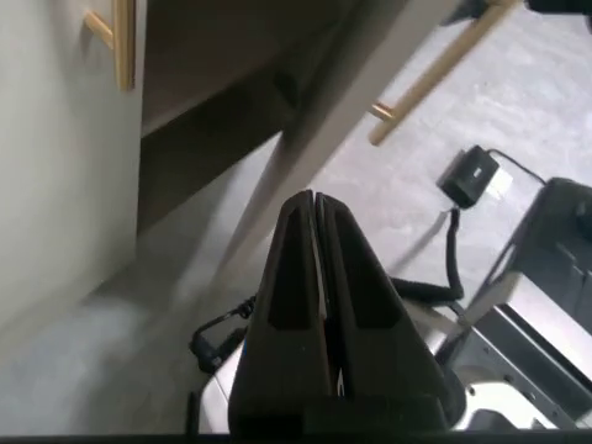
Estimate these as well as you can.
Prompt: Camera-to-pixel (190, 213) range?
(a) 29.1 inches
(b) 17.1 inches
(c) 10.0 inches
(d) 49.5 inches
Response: a

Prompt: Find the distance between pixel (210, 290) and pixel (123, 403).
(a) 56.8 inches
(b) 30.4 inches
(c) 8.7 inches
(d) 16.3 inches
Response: c

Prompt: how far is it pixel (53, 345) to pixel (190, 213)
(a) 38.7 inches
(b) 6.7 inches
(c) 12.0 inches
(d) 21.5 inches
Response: c

